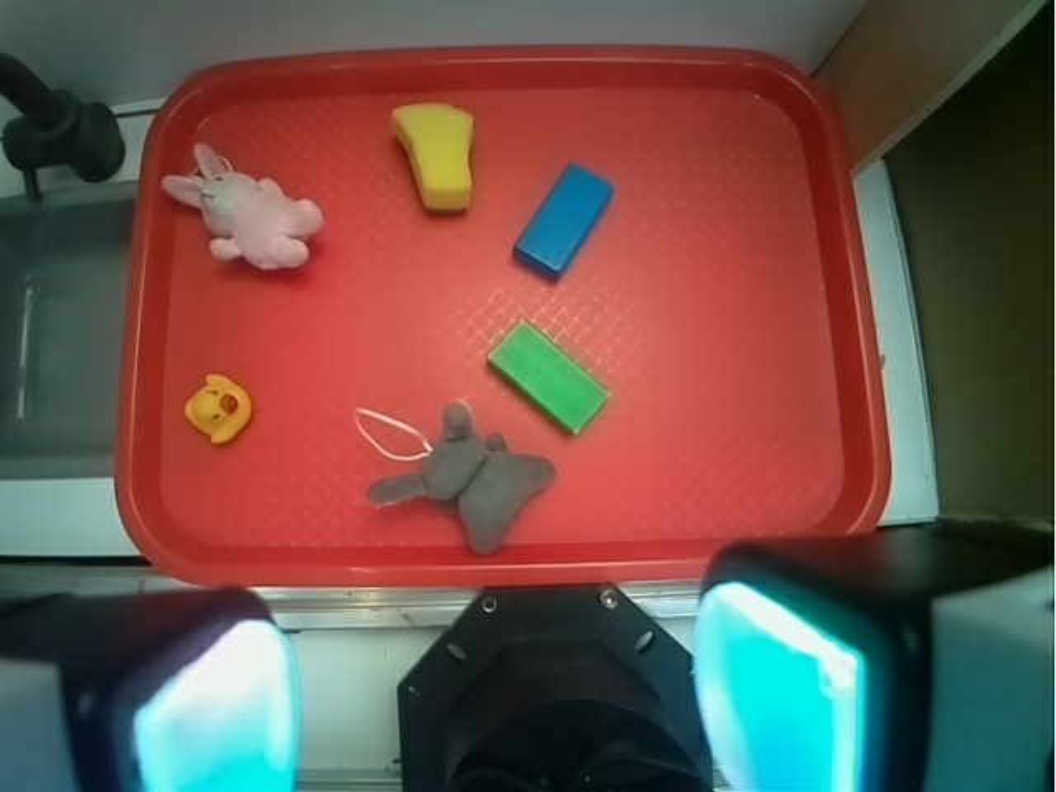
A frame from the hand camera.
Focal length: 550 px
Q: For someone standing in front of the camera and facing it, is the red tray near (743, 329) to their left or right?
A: left
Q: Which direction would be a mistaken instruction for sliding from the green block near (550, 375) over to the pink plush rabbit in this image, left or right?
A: right
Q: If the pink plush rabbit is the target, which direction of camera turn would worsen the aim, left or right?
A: right
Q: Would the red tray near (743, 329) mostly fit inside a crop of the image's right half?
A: yes
